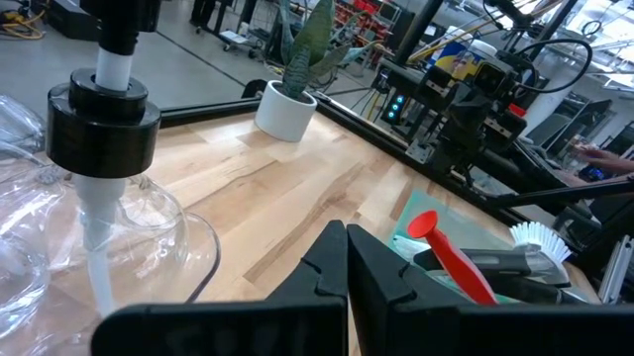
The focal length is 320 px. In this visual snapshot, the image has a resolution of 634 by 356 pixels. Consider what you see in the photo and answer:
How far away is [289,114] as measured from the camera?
427 millimetres

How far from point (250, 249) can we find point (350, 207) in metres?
0.136

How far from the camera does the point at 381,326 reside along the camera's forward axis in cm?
6.6

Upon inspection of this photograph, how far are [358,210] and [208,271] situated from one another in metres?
0.182

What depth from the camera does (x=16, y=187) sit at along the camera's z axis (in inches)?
8.91

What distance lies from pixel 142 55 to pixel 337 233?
2.674m

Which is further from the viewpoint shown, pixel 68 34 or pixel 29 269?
pixel 68 34

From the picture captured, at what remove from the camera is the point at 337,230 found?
99 millimetres

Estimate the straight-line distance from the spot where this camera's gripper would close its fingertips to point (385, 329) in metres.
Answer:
0.047

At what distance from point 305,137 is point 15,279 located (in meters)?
0.328

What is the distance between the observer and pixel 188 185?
0.960 feet

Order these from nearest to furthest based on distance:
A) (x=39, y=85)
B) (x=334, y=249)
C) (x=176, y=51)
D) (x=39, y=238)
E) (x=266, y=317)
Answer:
(x=266, y=317) → (x=334, y=249) → (x=39, y=238) → (x=39, y=85) → (x=176, y=51)

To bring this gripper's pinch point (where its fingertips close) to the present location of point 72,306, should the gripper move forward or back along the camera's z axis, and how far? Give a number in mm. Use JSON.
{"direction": "forward", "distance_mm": 75}

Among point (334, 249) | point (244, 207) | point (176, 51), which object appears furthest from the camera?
point (176, 51)

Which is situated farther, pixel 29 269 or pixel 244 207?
pixel 244 207

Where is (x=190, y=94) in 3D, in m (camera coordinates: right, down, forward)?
(-0.846, -0.571, 2.095)

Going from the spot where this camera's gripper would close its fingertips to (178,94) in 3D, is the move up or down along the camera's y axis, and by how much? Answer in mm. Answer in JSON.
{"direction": "up", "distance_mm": 579}

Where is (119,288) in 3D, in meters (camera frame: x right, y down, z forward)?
(-0.127, 0.068, 0.201)

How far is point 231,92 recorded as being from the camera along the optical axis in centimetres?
233.7

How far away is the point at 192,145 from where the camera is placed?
1.112 feet

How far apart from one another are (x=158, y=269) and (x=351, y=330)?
0.144 metres

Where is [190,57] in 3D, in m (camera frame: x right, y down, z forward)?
(-1.023, -0.982, 2.530)

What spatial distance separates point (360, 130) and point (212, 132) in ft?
0.822

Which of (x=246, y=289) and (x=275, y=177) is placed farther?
(x=275, y=177)

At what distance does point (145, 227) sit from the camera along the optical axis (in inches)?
9.51

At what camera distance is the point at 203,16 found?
3237 mm

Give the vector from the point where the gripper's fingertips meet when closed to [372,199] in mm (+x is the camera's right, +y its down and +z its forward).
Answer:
(55, 3, 282)
